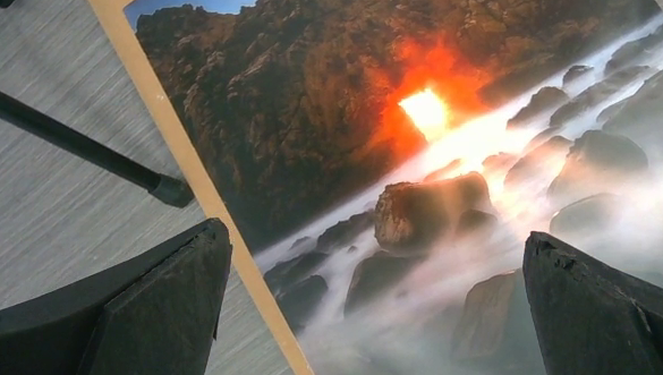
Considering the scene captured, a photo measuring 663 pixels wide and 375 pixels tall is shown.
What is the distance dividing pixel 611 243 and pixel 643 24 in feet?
0.43

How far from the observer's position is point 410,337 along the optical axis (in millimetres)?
307

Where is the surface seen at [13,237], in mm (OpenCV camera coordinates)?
(-239, 38, 399)

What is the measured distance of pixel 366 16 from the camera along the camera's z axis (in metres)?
0.32

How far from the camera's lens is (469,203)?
0.977 ft

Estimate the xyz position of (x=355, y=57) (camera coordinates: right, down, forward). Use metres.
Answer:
(0.016, -0.086, 0.321)

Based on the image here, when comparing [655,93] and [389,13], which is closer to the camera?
[655,93]

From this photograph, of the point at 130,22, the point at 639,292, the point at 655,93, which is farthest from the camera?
the point at 130,22

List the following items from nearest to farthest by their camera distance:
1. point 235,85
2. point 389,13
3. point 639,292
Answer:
point 639,292 < point 389,13 < point 235,85

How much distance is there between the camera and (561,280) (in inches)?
4.43

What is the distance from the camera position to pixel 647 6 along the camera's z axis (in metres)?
0.27

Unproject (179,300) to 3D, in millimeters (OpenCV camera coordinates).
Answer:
(-34, 26, 116)

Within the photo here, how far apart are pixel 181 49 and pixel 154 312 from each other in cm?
29.1

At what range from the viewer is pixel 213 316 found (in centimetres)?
14.0

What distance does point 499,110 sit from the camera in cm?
29.4

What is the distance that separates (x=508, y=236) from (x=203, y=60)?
23.9cm

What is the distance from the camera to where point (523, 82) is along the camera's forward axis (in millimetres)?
290

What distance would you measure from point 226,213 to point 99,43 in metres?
0.16

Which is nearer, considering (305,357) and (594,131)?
(594,131)

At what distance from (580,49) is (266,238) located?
234 millimetres

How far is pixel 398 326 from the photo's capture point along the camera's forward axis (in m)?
0.31

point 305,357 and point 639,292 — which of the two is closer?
point 639,292

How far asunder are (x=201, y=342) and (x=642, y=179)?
10.25 inches
